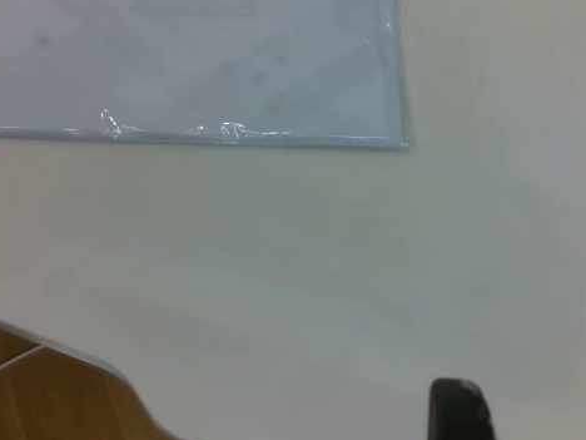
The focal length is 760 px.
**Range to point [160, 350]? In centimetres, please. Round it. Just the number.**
47

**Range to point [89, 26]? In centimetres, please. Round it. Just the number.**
58

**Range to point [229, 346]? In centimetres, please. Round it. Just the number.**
47

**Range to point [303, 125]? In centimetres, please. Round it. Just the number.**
55

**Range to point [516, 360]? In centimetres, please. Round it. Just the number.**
48

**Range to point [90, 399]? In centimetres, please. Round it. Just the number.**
112

